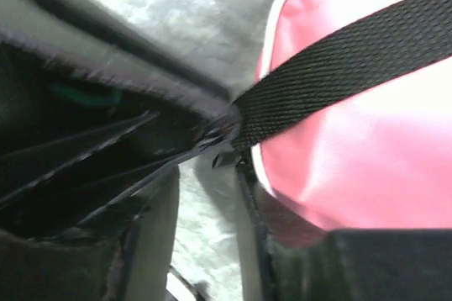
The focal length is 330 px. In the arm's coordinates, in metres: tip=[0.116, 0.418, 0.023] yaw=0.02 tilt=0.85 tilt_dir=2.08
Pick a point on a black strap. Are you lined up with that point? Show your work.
Black strap: at (434, 24)
Spot straight below the gripper: (215, 168)
Error right in the picture ~ 0.081 m
Error up in the picture ~ 0.054 m
Picture right, in the arm's axes = (cos(yaw), sin(yaw)) = (cos(0.02), sin(0.02)) = (1.000, 0.020)
Picture up, in the arm's axes = (-sin(yaw), cos(yaw)) = (-0.020, 1.000)
Move = error right * picture right + error up * picture up = 0.081 * (1.000, 0.020) + 0.054 * (-0.020, 1.000) = (0.080, 0.056) m
Target = tip + move = (0.116, 0.418) + (0.080, 0.056) = (0.196, 0.474) m
Length of the move = sqrt(0.080**2 + 0.056**2) = 0.098 m
Lined up (within 0.02 m)? 0.098 >= 0.02, so no
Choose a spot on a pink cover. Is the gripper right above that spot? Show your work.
Pink cover: at (388, 158)
Spot straight below the gripper: (215, 168)
Error right in the picture ~ 0.073 m
Error up in the picture ~ 0.019 m
Picture right, in the arm's axes = (cos(yaw), sin(yaw)) = (cos(0.02), sin(0.02)) = (1.000, 0.020)
Picture up, in the arm's axes = (-sin(yaw), cos(yaw)) = (-0.020, 1.000)
Move = error right * picture right + error up * picture up = 0.073 * (1.000, 0.020) + 0.019 * (-0.020, 1.000) = (0.073, 0.020) m
Target = tip + move = (0.116, 0.418) + (0.073, 0.020) = (0.189, 0.438) m
Length of the move = sqrt(0.073**2 + 0.020**2) = 0.076 m
Lined up (within 0.02 m)? 0.076 >= 0.02, so no
